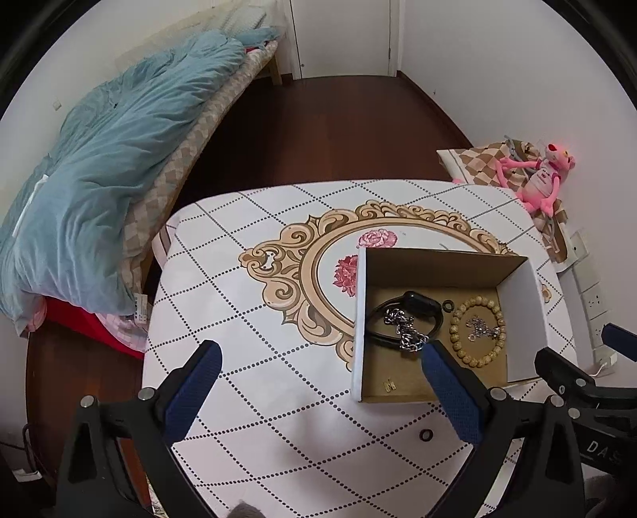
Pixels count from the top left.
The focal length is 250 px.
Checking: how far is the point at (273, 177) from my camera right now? 101.7 cm
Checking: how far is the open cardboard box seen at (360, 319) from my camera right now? 16.9 cm
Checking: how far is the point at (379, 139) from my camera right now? 111.1 cm
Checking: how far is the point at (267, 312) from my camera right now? 25.3 cm
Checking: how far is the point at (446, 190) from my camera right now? 31.7 cm
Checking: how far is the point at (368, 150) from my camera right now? 106.3 cm
